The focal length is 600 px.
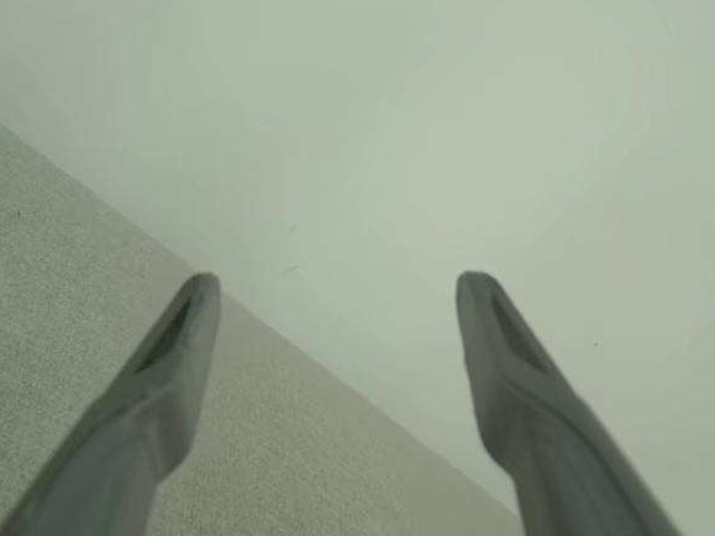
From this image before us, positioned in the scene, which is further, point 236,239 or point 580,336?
point 580,336

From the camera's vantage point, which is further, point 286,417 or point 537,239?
point 537,239

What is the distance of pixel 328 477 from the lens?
378mm

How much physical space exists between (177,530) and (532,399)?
0.688 ft

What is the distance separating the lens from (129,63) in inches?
20.04

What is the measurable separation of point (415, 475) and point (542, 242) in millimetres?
319

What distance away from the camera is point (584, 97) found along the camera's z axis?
627 mm

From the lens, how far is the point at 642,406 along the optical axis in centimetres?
85.1

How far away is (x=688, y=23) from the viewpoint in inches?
24.16

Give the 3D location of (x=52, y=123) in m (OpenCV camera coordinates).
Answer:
(-0.275, -0.130, 0.516)

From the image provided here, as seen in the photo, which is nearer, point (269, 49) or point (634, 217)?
point (269, 49)

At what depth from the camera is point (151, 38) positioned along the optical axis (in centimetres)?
50.5

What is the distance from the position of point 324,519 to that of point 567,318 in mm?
503

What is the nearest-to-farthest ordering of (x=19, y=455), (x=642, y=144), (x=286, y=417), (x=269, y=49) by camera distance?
1. (x=19, y=455)
2. (x=286, y=417)
3. (x=269, y=49)
4. (x=642, y=144)

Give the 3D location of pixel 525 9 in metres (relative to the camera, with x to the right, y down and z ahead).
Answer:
(0.163, -0.251, 0.571)

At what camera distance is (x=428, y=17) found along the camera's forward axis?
0.555 metres

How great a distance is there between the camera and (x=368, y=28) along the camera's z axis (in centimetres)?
54.6

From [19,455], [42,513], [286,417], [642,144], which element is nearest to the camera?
[42,513]

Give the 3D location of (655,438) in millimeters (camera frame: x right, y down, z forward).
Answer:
(427, 245, 887)

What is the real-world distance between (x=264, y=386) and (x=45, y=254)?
0.534ft

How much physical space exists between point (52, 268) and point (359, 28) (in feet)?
1.216

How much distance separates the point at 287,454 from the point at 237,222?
0.995ft

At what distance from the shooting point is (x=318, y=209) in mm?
618
